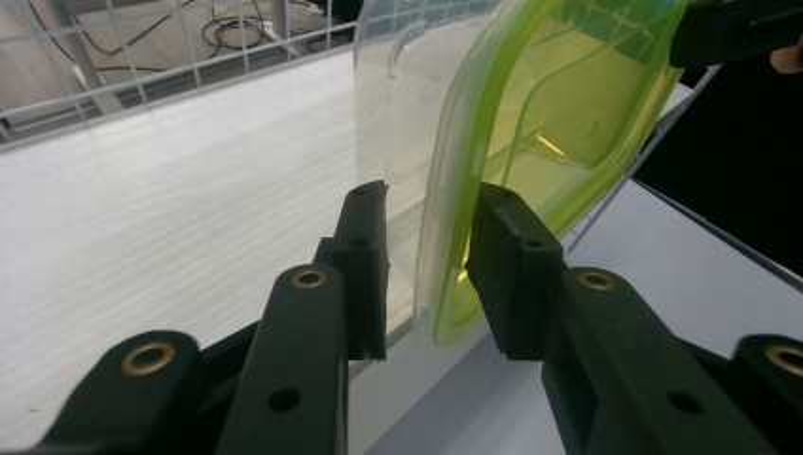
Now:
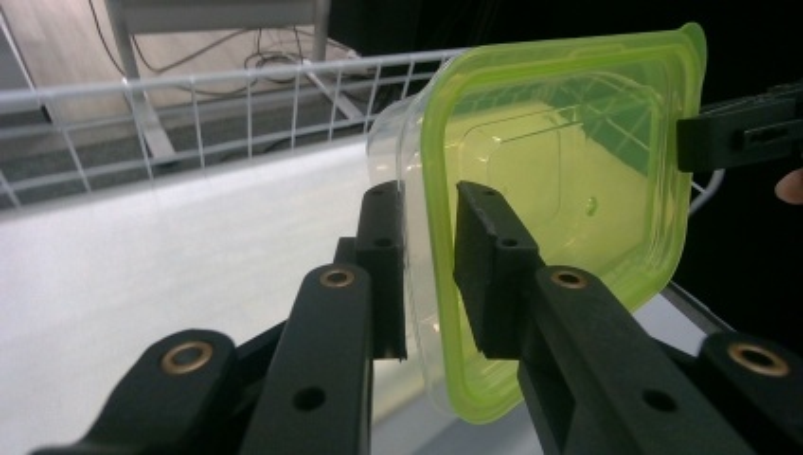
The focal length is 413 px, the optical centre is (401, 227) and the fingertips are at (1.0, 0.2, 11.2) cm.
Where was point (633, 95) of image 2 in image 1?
out of view
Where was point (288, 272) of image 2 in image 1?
[259, 198]
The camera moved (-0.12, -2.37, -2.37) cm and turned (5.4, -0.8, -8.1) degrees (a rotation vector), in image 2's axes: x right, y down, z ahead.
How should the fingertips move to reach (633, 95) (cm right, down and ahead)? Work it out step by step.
In image 1: out of view, so can't triangulate
Estimated depth ≈ 18.0 cm
Right of the camera = (x - centre x) · depth / focal length = (633 - 401) · 18.0 / 413 = 10.1 cm
Down from the camera = (y - centre y) · depth / focal length = (95 - 227) · 18.0 / 413 = -5.8 cm
Offset = (right, down, depth) - fingertips = (10.1, -5.8, 18.0) - (1.0, 0.2, 11.2) = (9.1, -6.0, 6.8) cm
Between the fingers? no
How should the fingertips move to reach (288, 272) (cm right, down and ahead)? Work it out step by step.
In image 1: (259, 198)
Lens distortion: small
Corrected for the turn = (259, 198) rotated by (-5.4, 0.8, 8.1) degrees = (269, 218)
Parallax in y = 218 - 272 = -54 px
Pixels from centre = 218 - 227 = -9 px
Depth = (focal length · move down - pixels from centre · move ahead) / parallax = (413 · (-2.37) - (-9) · (-2.37)) / (-54) = (-978.81 - 21.33) / (-54) = -1000.14 / (-54) = 18.5 cm
Right of the camera = (x - centre x) · depth / focal length = (288 - 401) · 18.5 / 413 = -5.1 cm
Down from the camera = (y - centre y) · depth / focal length = (272 - 227) · 18.5 / 413 = 2.0 cm
Offset = (right, down, depth) - fingertips = (-5.1, 2.0, 18.5) - (1.0, 0.2, 11.2) = (-6.1, 1.8, 7.3) cm
Between the fingers? no
